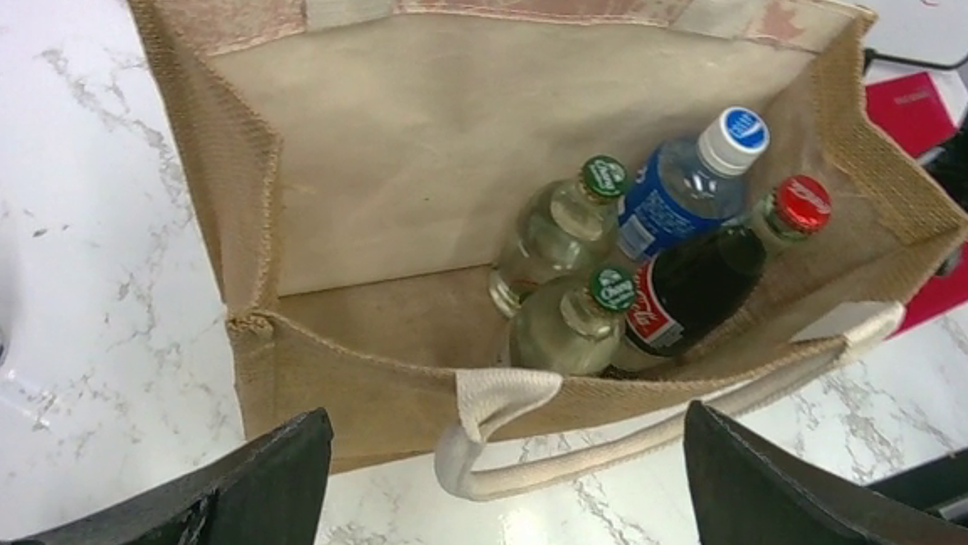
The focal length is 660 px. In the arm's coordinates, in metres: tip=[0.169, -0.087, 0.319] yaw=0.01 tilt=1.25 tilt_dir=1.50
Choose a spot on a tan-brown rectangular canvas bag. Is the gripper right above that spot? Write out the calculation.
Tan-brown rectangular canvas bag: pixel (373, 108)
Going straight down, the gripper lands at: (387, 534)
Gap right in the picture ≈ -0.035 m
Gap up in the picture ≈ 0.191 m
Picture right, in the arm's axes = (cos(yaw), sin(yaw)) = (cos(0.01), sin(0.01)) = (1.000, 0.010)
Picture up, in the arm's axes = (-sin(yaw), cos(yaw)) = (-0.010, 1.000)
Move = gap right × picture right + gap up × picture up = -0.035 × (1.000, 0.010) + 0.191 × (-0.010, 1.000) = (-0.037, 0.191) m
Target = tip + move = (0.169, -0.087) + (-0.037, 0.191) = (0.132, 0.104) m
Length of the move = √((-0.037)² + 0.191²) = 0.195 m
Lined up (within 0.02 m)? 0.195 ≥ 0.02, so no
